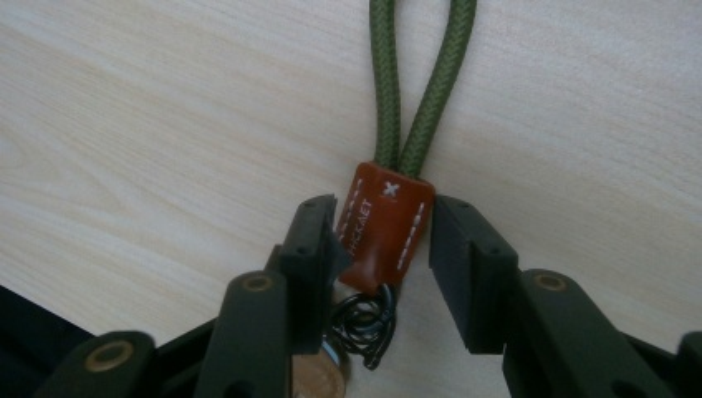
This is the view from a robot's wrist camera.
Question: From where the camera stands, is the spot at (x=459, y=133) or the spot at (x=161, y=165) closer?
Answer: The spot at (x=459, y=133) is closer.

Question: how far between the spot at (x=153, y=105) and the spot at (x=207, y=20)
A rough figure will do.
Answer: 4 centimeters

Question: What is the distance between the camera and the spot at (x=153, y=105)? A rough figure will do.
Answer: It's 13 centimeters away.

